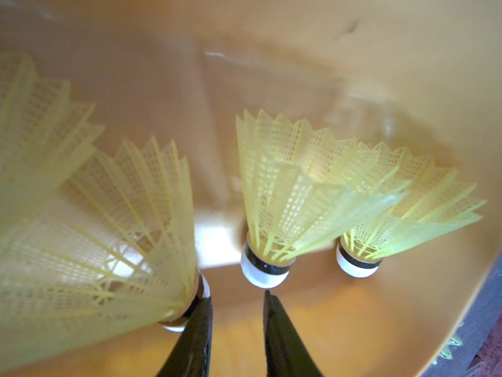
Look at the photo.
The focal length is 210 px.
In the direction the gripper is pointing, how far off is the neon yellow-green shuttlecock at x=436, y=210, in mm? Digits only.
25
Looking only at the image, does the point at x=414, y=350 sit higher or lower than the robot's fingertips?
lower
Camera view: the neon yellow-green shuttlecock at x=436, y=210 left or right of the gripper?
right
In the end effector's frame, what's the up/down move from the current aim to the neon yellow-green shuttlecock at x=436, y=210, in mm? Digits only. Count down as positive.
-32
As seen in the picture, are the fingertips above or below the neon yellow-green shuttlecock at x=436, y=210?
below
